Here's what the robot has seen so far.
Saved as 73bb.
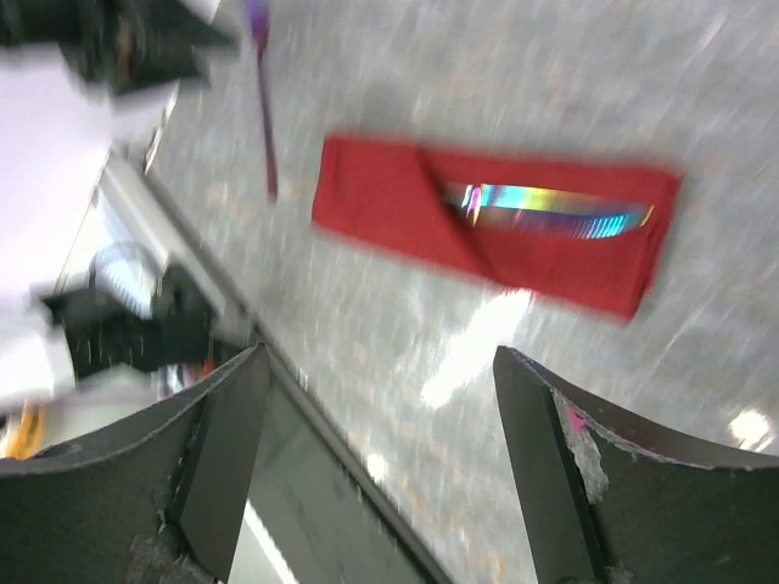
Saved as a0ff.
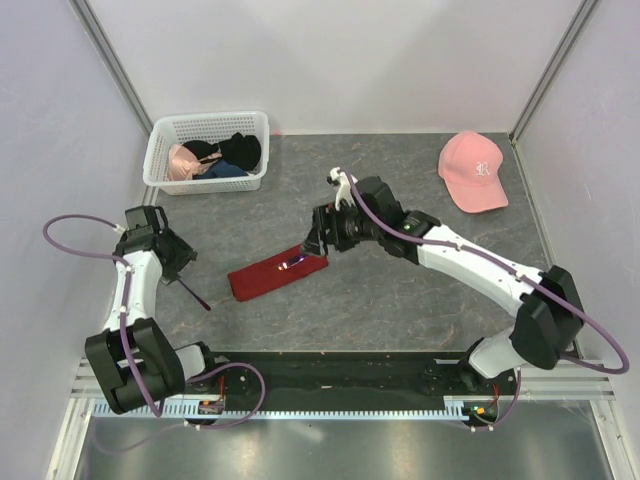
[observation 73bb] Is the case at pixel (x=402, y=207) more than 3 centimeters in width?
Yes.

